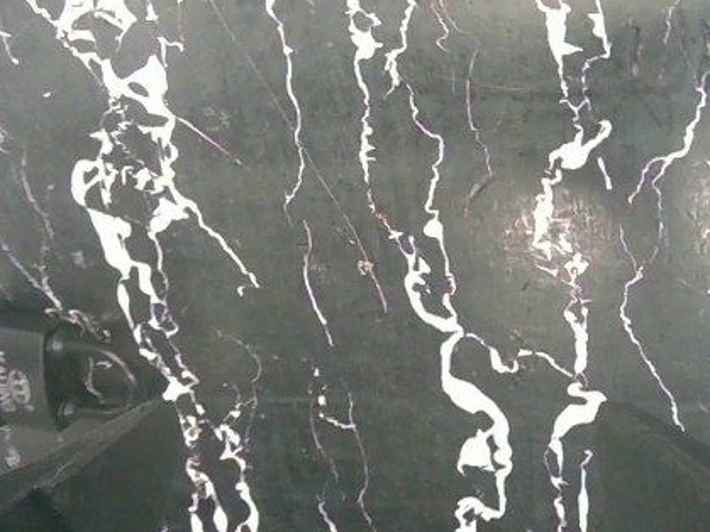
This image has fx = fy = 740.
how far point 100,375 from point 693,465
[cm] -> 30.5 cm
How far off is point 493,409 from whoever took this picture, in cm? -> 29.0 cm
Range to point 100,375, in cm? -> 35.2 cm
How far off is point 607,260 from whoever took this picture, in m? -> 0.256 m
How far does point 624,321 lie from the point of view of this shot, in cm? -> 26.2 cm
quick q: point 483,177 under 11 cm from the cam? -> no
